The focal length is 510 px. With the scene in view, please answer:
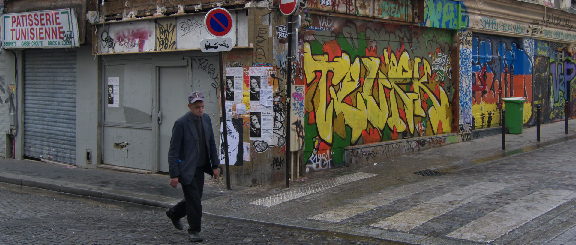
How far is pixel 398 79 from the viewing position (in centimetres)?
1241

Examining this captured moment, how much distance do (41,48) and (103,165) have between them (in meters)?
3.42

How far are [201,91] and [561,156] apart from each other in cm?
784

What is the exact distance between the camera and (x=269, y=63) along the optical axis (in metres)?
9.27

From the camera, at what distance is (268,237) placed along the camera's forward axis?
6.27 m

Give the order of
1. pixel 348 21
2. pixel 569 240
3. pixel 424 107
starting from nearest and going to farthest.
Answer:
pixel 569 240 → pixel 348 21 → pixel 424 107

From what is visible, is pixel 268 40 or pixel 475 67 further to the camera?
pixel 475 67

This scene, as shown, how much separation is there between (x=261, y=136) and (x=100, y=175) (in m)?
4.11

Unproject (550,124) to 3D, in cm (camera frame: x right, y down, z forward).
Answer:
(908, 7, 1755)

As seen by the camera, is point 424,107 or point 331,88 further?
point 424,107

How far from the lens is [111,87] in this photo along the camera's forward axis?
11859 mm

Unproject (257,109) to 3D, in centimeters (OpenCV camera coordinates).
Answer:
(-56, -23, 941)

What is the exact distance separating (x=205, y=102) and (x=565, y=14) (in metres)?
14.8

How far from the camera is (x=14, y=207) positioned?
8125 mm

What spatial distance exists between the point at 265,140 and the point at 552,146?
7.81m

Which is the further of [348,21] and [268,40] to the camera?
[348,21]

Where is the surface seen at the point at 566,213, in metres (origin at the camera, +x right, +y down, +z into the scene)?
(3.71, 1.22, 6.77)

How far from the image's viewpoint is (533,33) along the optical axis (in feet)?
55.4

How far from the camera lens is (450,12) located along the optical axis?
44.8 ft

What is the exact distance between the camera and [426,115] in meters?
13.2

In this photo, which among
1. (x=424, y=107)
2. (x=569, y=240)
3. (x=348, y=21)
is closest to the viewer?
(x=569, y=240)

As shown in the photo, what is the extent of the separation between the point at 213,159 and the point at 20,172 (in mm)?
7123

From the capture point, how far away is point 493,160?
436 inches
